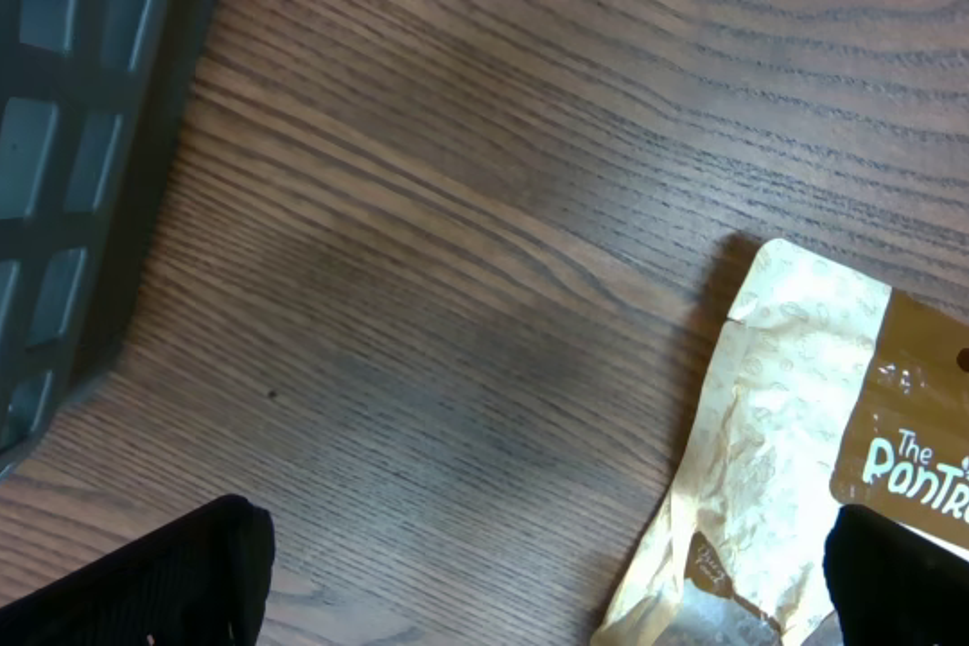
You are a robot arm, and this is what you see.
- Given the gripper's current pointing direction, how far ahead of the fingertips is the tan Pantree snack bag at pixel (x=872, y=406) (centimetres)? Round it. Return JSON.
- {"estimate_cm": 7}
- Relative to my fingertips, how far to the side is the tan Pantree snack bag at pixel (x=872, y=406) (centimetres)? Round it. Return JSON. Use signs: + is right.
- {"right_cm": 10}
